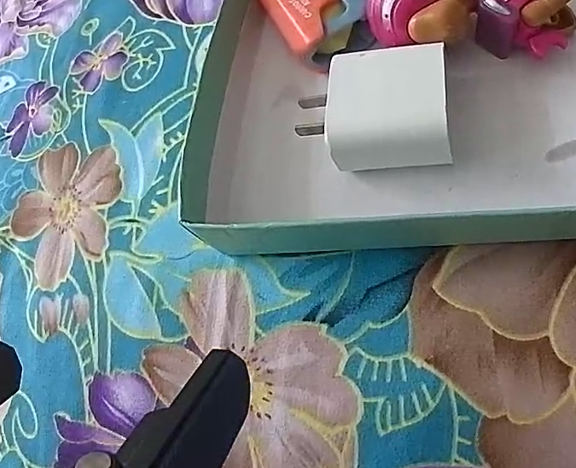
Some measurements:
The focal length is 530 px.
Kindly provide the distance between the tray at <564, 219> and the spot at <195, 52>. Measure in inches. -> 7.6
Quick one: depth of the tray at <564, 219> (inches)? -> 5.5
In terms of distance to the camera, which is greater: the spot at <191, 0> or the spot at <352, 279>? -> spot at <191, 0>
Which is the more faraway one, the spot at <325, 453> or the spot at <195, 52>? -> spot at <195, 52>
